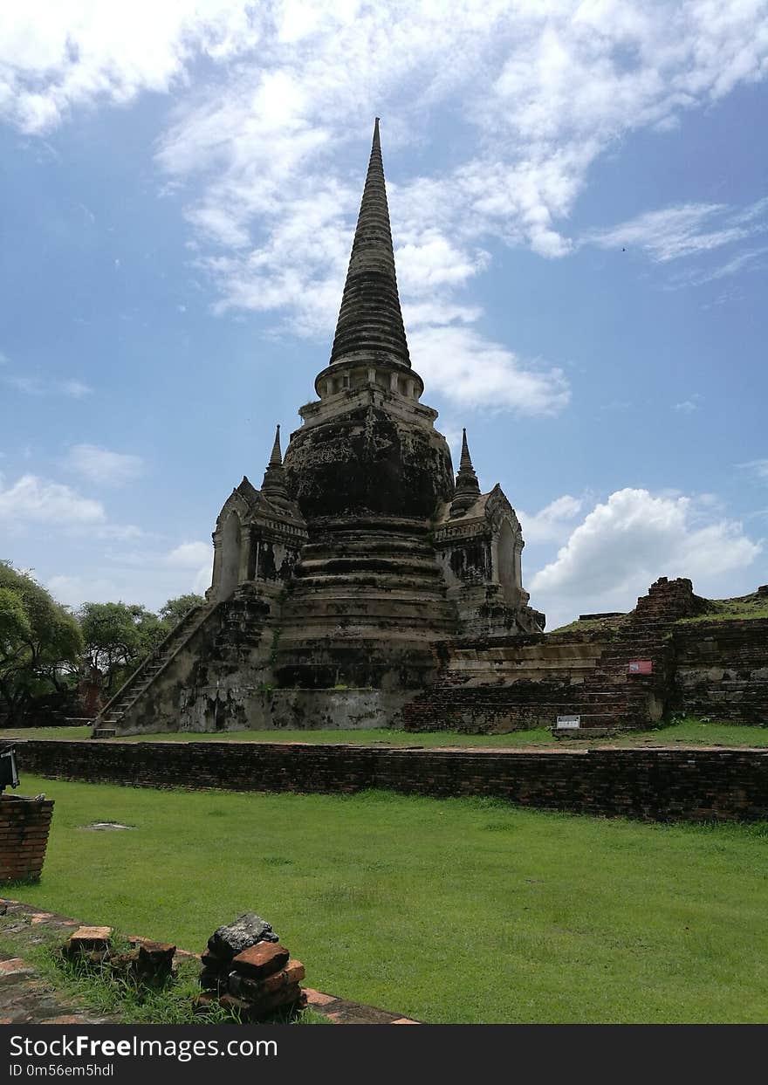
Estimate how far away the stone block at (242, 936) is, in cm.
395.1
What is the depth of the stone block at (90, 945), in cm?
434.4
